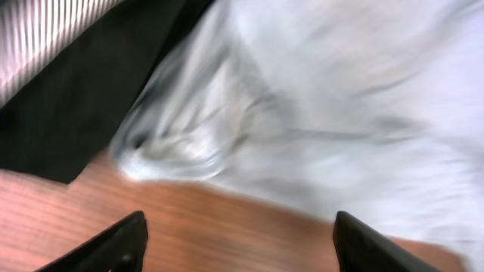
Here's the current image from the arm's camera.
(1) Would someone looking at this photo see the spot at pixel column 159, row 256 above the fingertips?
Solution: No.
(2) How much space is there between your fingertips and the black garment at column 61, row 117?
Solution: About 9.4cm.
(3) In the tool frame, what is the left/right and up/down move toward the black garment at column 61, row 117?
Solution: 8.2cm left and 3.1cm up.
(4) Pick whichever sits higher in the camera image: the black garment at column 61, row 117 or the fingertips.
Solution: The black garment at column 61, row 117.
